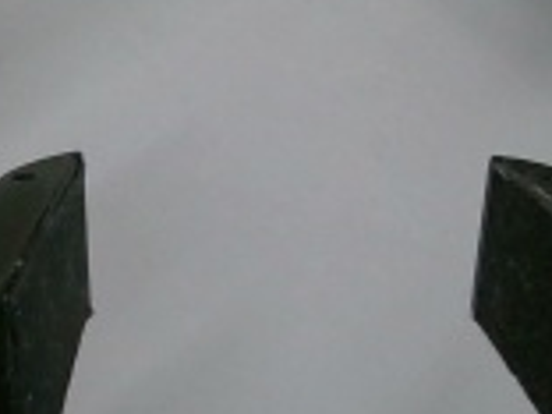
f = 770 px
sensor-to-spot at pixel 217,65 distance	0.22 metres
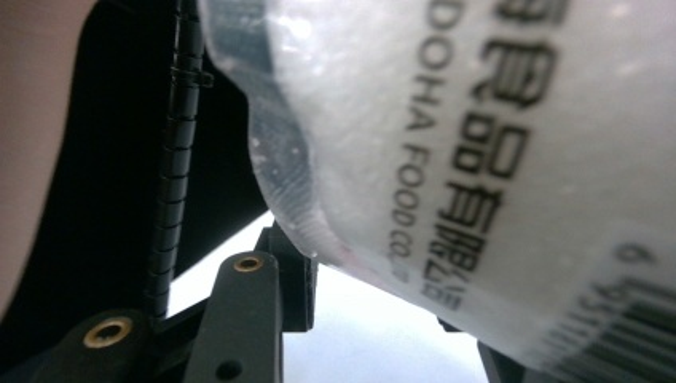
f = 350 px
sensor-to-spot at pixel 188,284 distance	0.38 metres
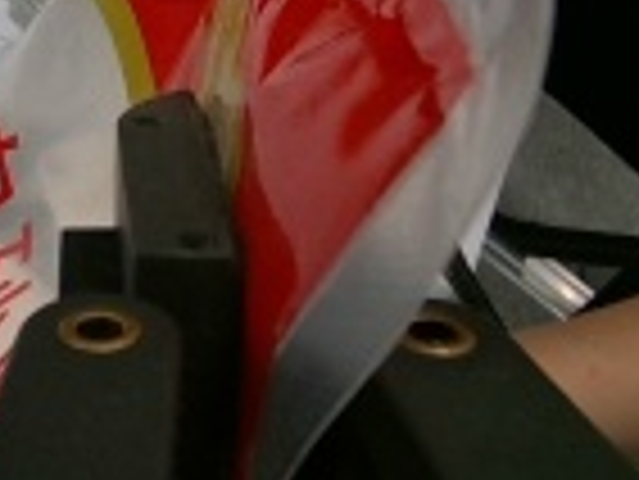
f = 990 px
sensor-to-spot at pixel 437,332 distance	0.08 metres
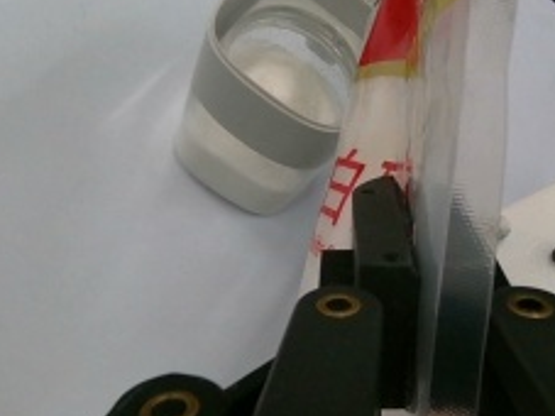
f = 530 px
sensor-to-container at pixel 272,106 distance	0.20 metres
